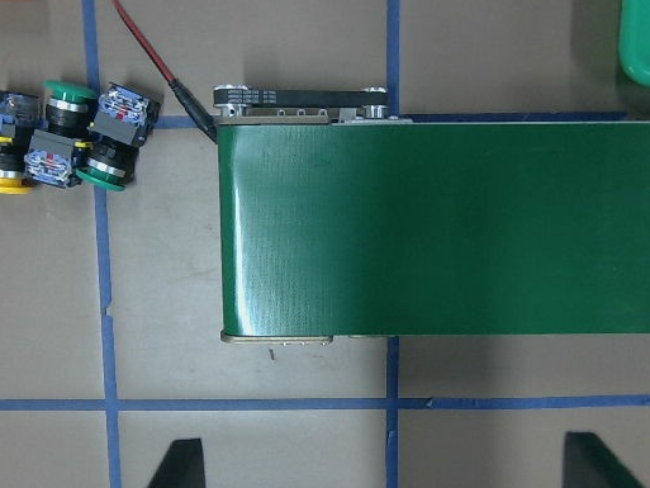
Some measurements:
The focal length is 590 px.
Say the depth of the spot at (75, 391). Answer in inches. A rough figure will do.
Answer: Approx. 20 inches
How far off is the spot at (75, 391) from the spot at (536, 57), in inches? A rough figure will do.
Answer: Approx. 18 inches
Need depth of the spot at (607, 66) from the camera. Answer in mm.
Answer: Approx. 459 millimetres
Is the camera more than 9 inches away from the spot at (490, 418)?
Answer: Yep
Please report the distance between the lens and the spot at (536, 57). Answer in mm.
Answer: Approx. 459 millimetres
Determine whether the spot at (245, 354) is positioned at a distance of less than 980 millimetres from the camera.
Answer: Yep
